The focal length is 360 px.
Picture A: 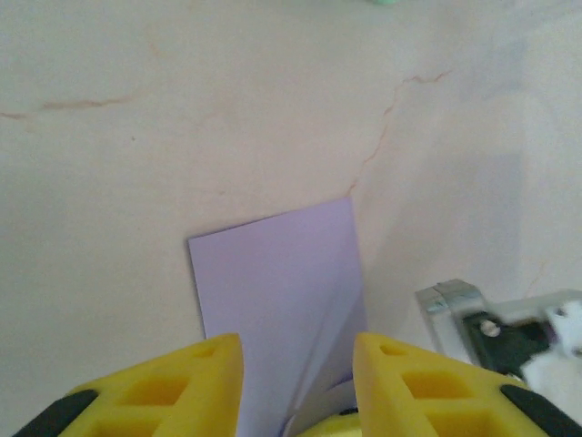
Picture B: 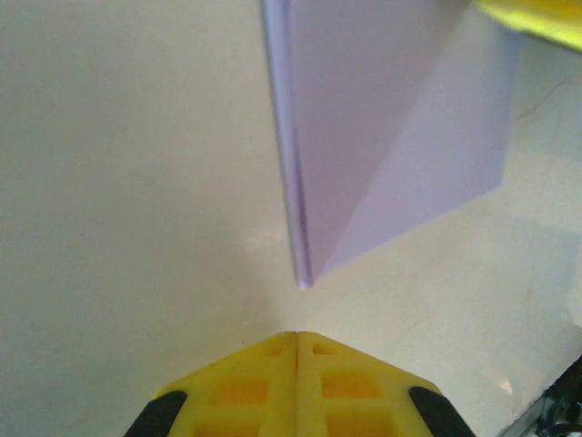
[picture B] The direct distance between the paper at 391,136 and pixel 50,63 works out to 3.1 in.
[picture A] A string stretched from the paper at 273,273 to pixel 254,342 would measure 1.3 in.
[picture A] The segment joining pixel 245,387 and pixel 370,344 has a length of 4.0 in.
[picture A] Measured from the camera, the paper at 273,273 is 6.7 in away.
